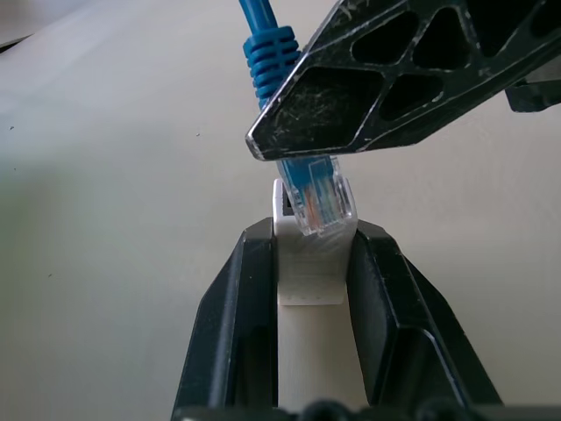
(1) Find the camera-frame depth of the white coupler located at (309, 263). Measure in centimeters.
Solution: 8.7 cm
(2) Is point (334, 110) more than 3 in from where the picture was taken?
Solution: No
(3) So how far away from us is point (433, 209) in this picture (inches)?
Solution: 4.8 in
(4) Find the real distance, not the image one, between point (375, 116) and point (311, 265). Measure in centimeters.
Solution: 4.1 cm
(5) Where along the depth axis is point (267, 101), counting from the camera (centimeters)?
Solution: 6.8 cm
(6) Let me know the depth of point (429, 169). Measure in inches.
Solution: 5.3 in
